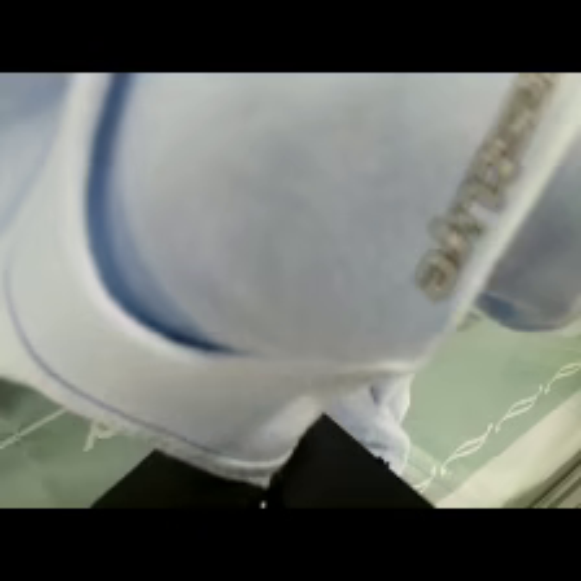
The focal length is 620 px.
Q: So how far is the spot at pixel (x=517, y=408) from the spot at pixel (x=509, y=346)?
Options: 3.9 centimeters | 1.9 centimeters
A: 3.9 centimeters
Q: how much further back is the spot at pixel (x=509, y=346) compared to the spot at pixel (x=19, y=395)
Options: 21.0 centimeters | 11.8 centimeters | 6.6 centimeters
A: 11.8 centimeters
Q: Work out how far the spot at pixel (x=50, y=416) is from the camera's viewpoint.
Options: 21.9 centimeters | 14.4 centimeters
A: 14.4 centimeters
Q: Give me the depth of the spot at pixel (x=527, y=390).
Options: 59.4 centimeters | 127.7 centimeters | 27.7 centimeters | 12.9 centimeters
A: 27.7 centimeters
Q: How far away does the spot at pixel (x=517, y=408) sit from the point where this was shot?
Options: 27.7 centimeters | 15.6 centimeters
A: 27.7 centimeters
